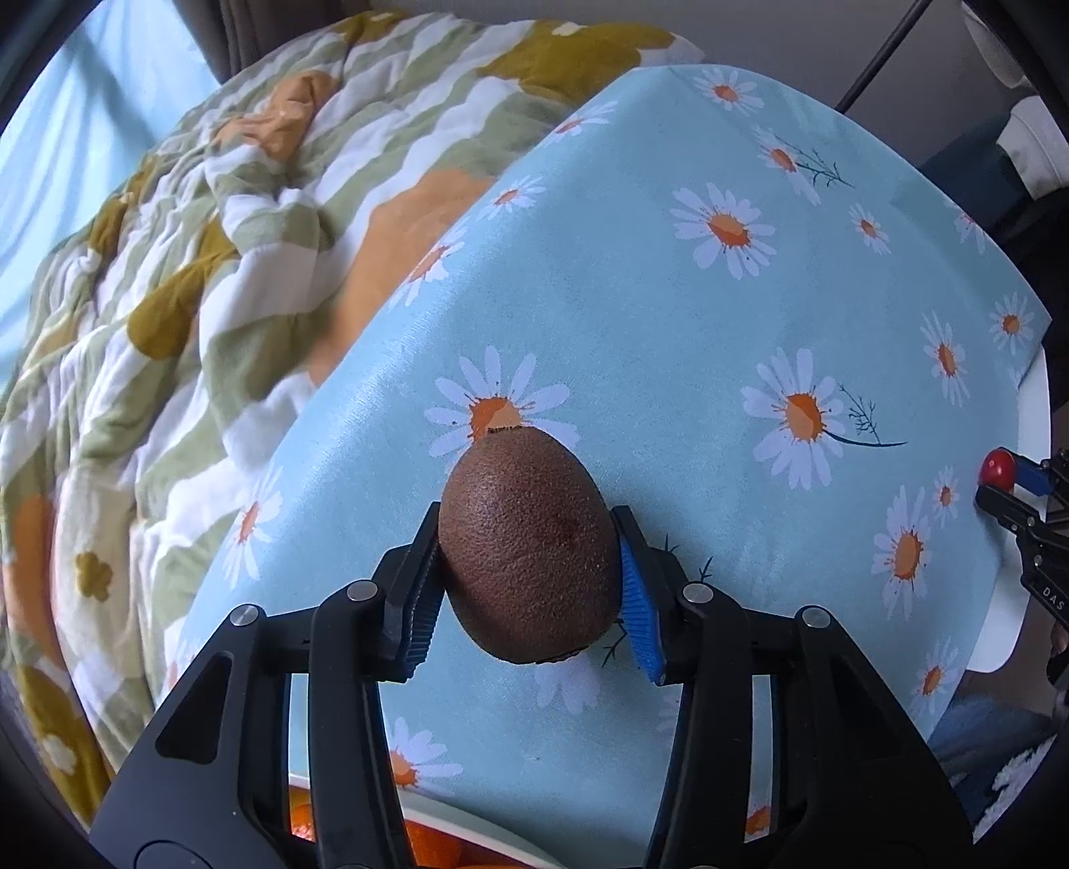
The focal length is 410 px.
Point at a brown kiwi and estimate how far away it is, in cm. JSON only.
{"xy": [525, 523], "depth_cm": 9.2}
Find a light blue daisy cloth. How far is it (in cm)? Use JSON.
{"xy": [781, 351], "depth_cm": 16.0}
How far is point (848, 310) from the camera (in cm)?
16.7
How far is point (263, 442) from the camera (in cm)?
26.1
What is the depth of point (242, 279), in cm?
27.6
